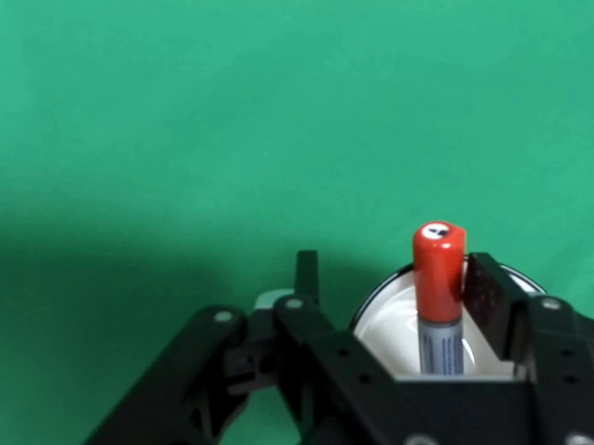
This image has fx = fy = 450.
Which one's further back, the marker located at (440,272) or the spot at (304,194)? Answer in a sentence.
The spot at (304,194) sits farther back.
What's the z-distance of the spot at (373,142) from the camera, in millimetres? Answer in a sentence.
That's 283 millimeters.
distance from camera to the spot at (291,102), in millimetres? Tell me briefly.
Looks like 290 millimeters.
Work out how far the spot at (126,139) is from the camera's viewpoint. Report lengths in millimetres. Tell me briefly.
Looks like 280 millimeters.
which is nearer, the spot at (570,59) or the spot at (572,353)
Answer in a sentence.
The spot at (572,353) is closer.
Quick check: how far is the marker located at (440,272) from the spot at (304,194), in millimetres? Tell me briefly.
Straight line: 126 millimeters.
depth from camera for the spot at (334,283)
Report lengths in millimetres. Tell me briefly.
Looks like 258 millimeters.
